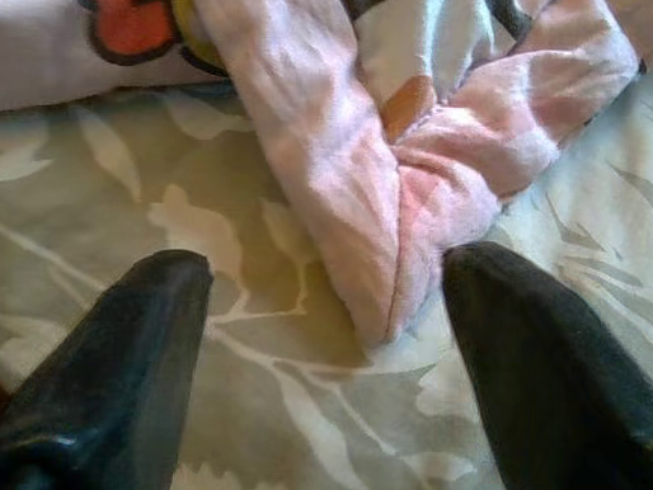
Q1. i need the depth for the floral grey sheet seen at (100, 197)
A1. 0.182 meters

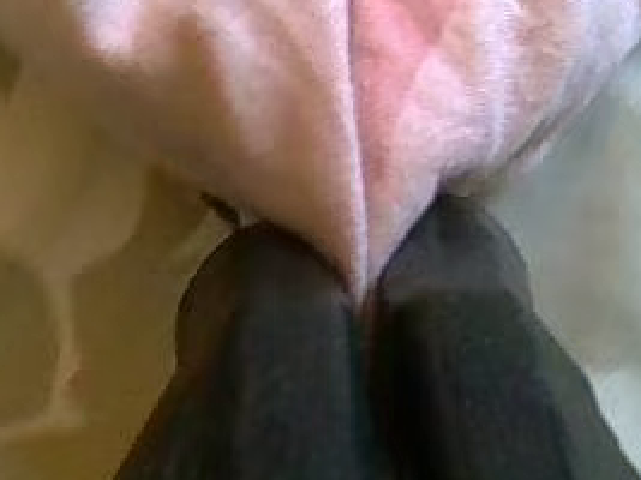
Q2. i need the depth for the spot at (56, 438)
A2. 0.103 meters

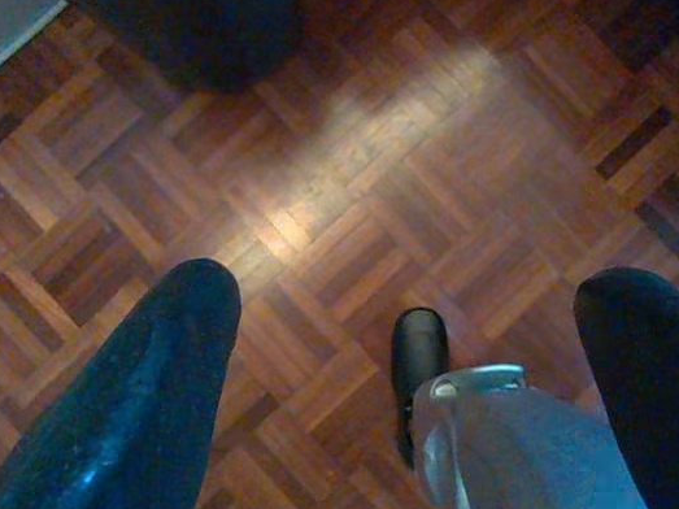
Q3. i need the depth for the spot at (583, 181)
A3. 0.638 meters

